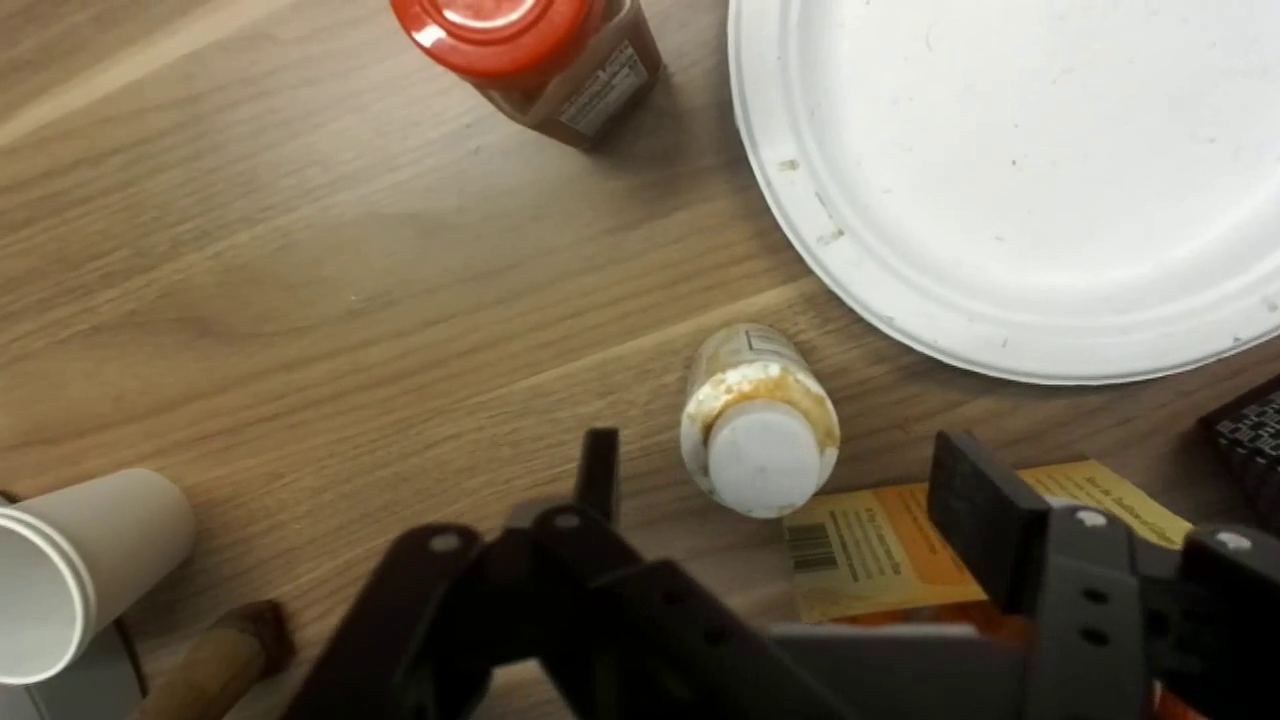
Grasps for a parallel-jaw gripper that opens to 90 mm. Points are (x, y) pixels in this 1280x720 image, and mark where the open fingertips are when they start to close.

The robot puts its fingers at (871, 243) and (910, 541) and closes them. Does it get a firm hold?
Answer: No

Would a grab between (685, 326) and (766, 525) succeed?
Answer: Yes

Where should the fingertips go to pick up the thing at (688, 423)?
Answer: [[644, 429], [871, 405]]

